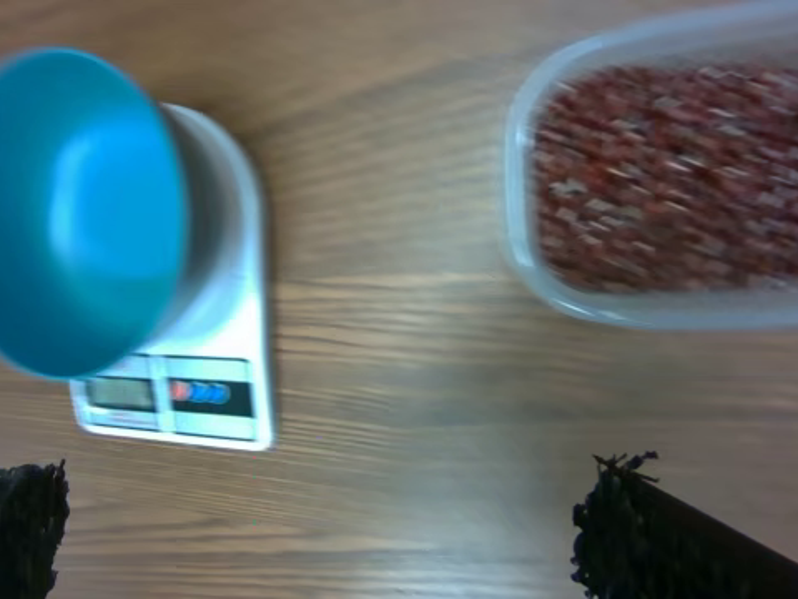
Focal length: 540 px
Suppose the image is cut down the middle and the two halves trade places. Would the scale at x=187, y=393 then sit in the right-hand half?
Yes.
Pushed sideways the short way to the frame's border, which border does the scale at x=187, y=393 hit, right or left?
Left.
